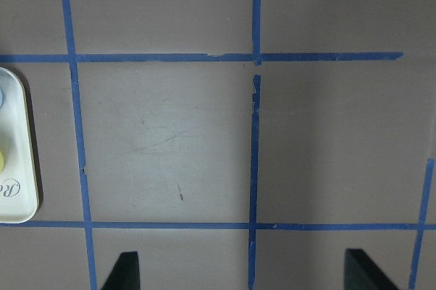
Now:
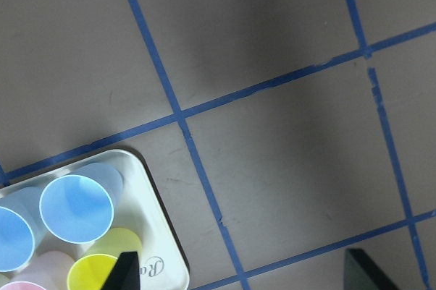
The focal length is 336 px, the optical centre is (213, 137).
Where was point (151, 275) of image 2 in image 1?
[5, 195]
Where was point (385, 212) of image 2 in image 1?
[233, 210]
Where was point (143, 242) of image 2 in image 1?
[6, 163]
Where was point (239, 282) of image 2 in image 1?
[84, 229]
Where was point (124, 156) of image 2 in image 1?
[10, 78]
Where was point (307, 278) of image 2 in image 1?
[147, 247]
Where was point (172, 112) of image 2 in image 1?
[66, 52]
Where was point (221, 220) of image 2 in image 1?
[83, 167]
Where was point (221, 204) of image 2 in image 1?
[88, 152]
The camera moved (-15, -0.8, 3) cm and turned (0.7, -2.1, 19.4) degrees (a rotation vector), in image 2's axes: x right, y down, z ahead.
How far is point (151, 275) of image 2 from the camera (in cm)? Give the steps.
Same point in image 1: (5, 195)
Lens distortion: small
With the camera's turn undone = (5, 195) rotated by (-0.7, 2.1, -19.4) degrees = (52, 261)
Shift in x = 52 − 151 = -99 px
Pixels from centre = 52 − 213 = -161 px
Depth = (focal length × move right − pixels from centre × move ahead) ÷ shift = (336 × (-15) − (-161) × 3) ÷ (-99) = (-5040 − (-483)) ÷ (-99) = -4557 ÷ (-99) = 46.0 cm
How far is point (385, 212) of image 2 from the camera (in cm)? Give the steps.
Same point in image 1: (233, 210)
Lens distortion: small
With the camera's turn undone = (233, 210) rotated by (-0.7, 2.1, -19.4) degrees = (269, 202)
Shift in x = 269 − 385 = -116 px
Pixels from centre = 269 − 213 = 56 px
Depth = (focal length × move right − pixels from centre × move ahead) ÷ shift = (336 × (-15) − 56 × 3) ÷ (-116) = (-5040 − 168) ÷ (-116) = -5208 ÷ (-116) = 44.9 cm
